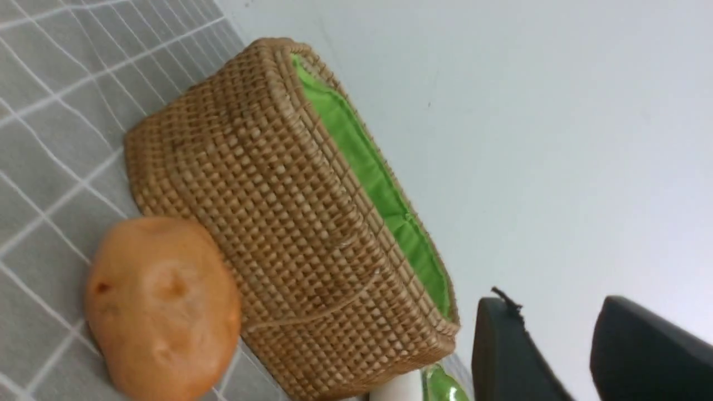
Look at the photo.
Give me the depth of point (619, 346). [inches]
4.0 inches
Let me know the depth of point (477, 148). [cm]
76.6 centimeters
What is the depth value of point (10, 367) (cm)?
21.3 centimeters
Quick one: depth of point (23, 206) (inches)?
10.2 inches
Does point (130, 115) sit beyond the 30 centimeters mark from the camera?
yes
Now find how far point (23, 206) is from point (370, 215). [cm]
19.2 centimeters
